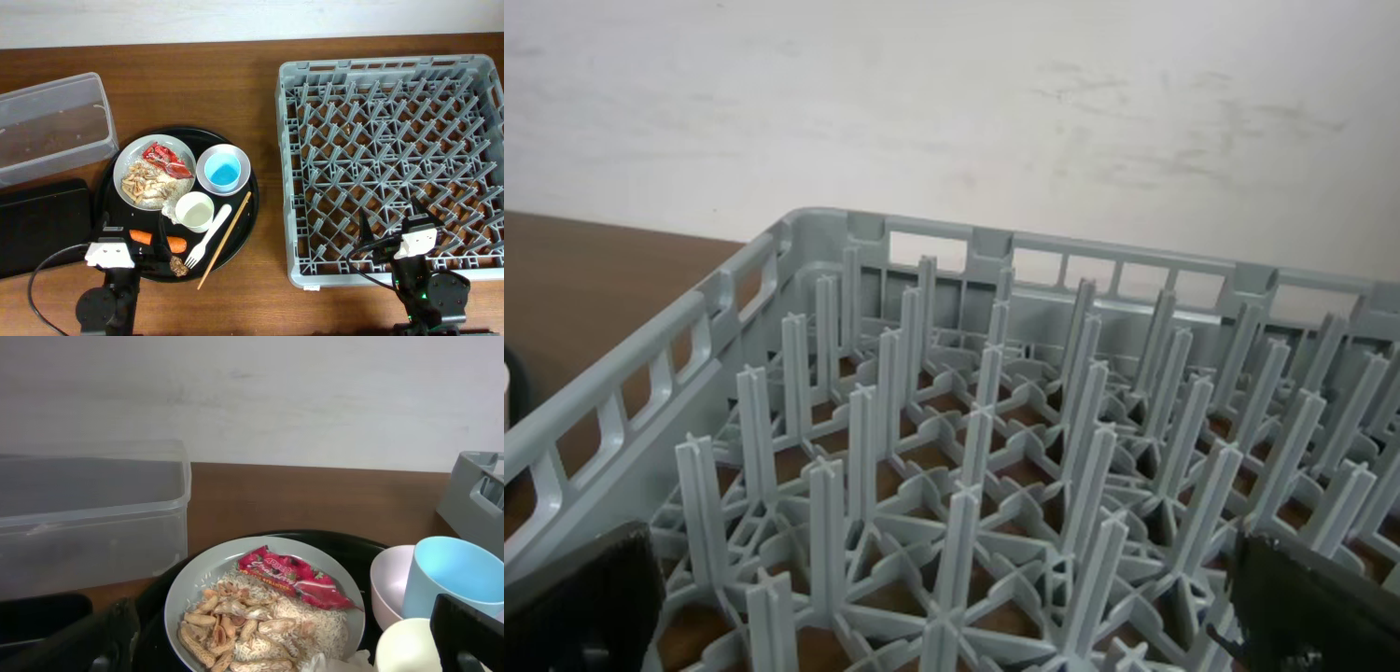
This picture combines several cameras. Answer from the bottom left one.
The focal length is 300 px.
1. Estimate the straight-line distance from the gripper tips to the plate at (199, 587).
24.2 centimeters.
